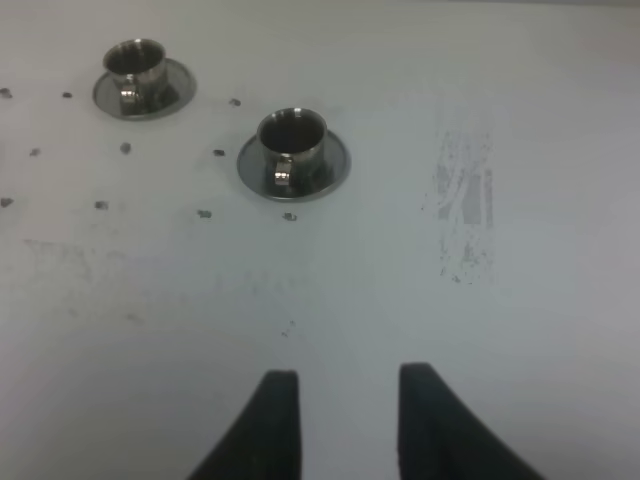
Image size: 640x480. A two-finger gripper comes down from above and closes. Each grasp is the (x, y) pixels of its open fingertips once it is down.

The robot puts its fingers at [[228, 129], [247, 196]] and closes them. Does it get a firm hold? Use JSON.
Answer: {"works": false, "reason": "misses"}

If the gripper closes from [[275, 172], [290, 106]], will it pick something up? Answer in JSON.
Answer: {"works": false, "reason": "finger_hits_object"}

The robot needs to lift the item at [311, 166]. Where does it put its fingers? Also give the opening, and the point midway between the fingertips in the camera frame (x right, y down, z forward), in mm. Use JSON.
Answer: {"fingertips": [[239, 159], [343, 158]], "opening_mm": 88, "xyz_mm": [-22, -72, 512]}

